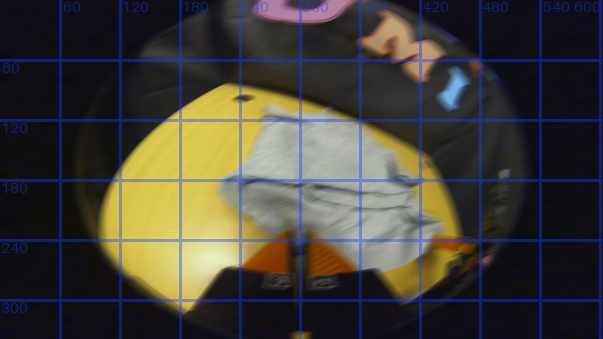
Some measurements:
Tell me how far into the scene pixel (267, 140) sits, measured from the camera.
About 246 mm
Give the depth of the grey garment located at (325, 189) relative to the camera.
About 230 mm
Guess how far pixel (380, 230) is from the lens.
About 213 mm
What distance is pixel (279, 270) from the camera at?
About 77 mm
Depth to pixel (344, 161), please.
About 248 mm
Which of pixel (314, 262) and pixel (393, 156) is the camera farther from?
Pixel (393, 156)
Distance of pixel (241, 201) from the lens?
About 176 mm
